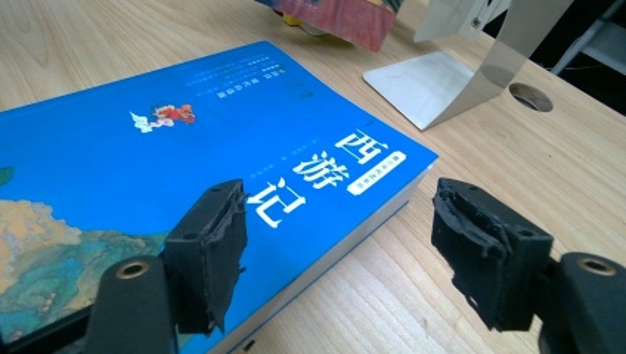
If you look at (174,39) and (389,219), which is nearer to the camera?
(389,219)

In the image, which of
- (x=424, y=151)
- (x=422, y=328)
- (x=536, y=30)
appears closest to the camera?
(x=422, y=328)

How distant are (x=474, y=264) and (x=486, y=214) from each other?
13mm

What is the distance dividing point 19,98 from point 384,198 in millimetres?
248

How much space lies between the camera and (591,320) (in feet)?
0.167

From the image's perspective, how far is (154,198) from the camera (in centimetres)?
15.3

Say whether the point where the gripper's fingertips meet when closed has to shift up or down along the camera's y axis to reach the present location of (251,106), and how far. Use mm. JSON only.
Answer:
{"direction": "up", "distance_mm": 52}

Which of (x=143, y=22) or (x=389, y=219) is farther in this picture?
(x=143, y=22)

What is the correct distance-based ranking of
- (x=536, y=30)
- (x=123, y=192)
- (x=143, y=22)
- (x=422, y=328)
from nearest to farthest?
(x=123, y=192) → (x=422, y=328) → (x=536, y=30) → (x=143, y=22)

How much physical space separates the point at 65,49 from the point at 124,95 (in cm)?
11.4

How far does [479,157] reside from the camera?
26.9cm

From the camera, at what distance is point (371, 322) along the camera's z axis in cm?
16.9

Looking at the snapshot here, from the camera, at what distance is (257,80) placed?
224 millimetres

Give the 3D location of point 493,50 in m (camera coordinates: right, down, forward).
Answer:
(0.134, -0.094, 0.236)

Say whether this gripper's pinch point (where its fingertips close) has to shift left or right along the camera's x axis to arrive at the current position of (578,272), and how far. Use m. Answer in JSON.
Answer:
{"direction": "right", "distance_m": 0.041}

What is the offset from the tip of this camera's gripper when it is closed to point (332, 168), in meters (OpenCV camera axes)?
(0.003, -0.011, 0.070)

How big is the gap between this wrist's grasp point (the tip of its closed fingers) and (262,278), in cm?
5.2

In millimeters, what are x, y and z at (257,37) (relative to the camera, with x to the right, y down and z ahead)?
(-54, -138, 317)

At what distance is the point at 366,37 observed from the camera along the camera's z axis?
30.8 centimetres

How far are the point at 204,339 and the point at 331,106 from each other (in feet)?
0.520

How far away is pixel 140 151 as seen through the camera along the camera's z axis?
0.555ft

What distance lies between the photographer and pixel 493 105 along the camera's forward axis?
32.4 centimetres

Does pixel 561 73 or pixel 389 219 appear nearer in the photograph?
pixel 389 219

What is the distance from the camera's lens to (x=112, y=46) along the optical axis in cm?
26.7

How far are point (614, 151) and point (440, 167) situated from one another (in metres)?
0.207

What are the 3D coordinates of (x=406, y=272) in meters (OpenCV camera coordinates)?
(0.056, 0.057, 0.191)

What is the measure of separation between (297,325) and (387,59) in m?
0.280
